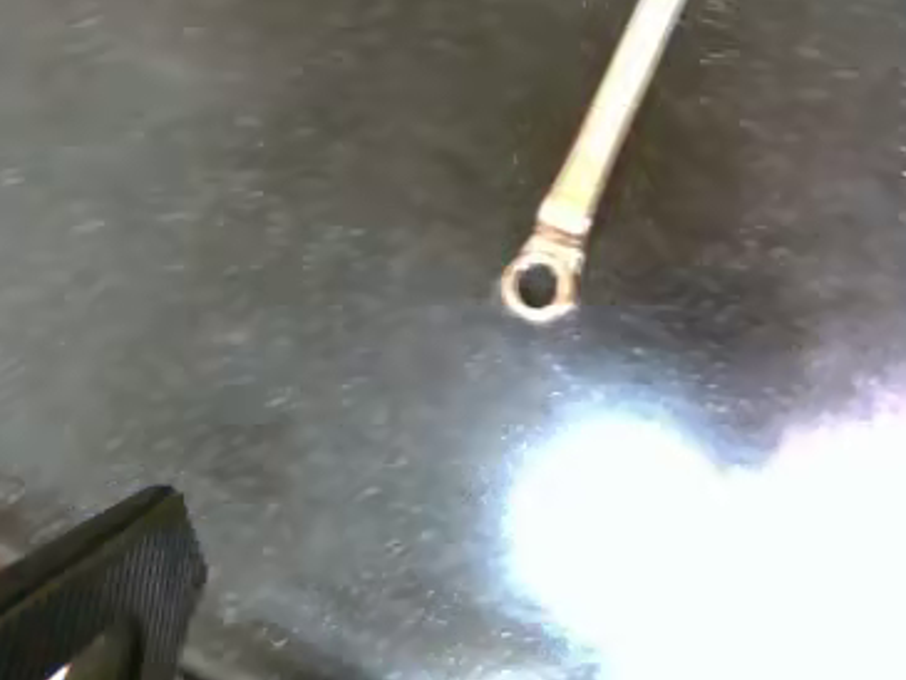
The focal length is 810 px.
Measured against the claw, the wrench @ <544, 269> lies left.
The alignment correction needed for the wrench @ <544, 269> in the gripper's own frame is 1.7 cm to the left and 5.4 cm down.
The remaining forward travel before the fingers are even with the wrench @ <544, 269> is 16.2 cm.
